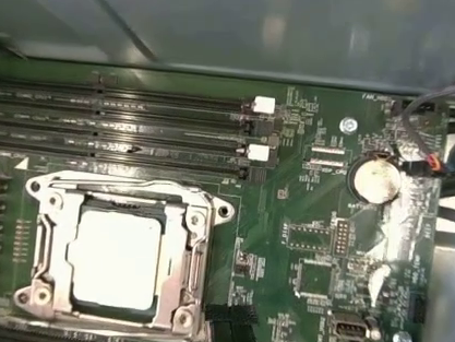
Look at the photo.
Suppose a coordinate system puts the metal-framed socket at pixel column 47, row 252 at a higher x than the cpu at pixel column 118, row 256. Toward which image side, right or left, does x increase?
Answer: Left.
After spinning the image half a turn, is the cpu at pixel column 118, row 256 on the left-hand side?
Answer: No.
